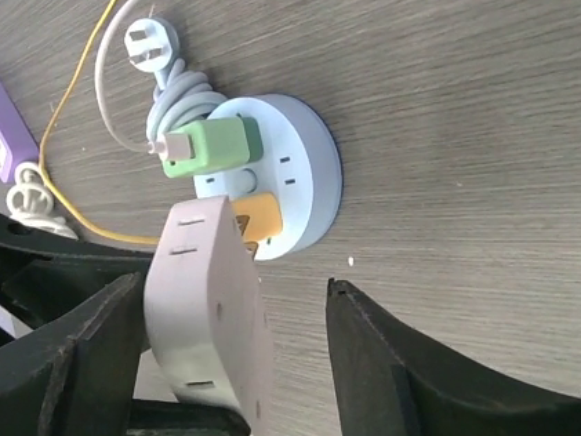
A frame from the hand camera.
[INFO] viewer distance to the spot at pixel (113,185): 48.0 cm.
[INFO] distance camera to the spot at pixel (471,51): 25.9 cm.
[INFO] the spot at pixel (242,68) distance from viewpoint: 35.3 cm.
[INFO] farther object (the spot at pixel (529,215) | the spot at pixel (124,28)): The spot at pixel (124,28).
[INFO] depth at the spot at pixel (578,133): 23.8 cm.
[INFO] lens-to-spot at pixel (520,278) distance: 26.6 cm.
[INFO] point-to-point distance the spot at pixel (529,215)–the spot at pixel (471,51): 8.1 cm.
